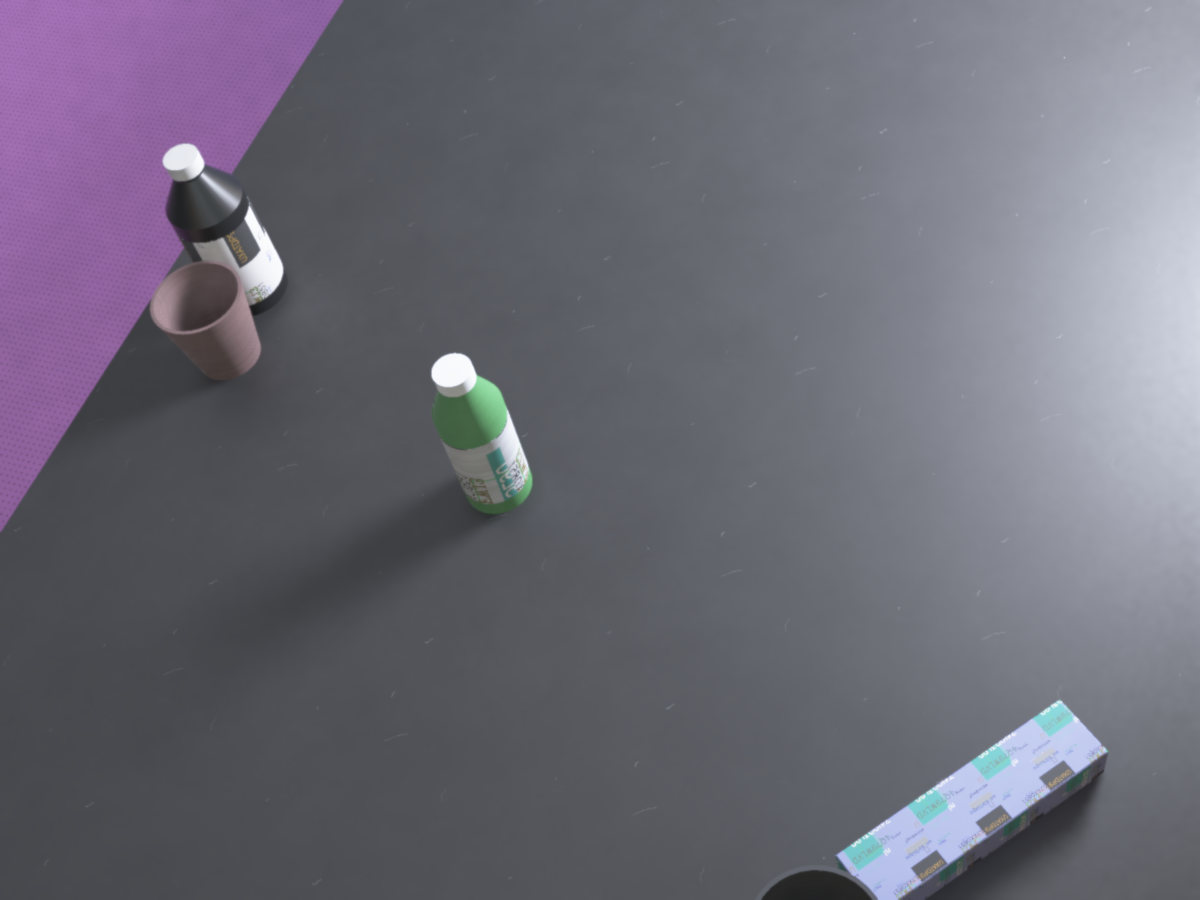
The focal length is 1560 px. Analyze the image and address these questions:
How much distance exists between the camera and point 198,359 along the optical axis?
4.417ft

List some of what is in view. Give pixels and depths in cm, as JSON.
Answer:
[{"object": "box", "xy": [977, 808], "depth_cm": 101.0}, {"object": "bottle", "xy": [222, 226], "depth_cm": 132.5}]

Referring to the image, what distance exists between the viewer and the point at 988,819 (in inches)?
39.57

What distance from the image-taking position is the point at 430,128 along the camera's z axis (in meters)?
1.515

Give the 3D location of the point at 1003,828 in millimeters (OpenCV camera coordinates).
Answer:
(259, 243, 1005)

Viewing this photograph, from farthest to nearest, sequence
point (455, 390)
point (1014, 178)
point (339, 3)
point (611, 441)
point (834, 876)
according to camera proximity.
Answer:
1. point (339, 3)
2. point (1014, 178)
3. point (611, 441)
4. point (455, 390)
5. point (834, 876)

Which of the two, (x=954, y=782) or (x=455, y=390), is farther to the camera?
(x=455, y=390)

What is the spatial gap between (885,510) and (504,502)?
0.296 m

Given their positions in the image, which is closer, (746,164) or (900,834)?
(900,834)

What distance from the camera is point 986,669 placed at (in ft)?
3.612

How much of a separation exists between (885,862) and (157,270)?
170.7 centimetres

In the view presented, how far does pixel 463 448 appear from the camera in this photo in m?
1.173

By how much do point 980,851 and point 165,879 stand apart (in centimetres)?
56.9

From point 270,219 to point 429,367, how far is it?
0.855 feet

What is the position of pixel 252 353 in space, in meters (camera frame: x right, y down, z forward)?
(-0.305, -0.085, 1.371)

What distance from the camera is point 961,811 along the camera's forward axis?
1.011 meters

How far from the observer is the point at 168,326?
134.5 cm

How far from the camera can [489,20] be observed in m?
1.591
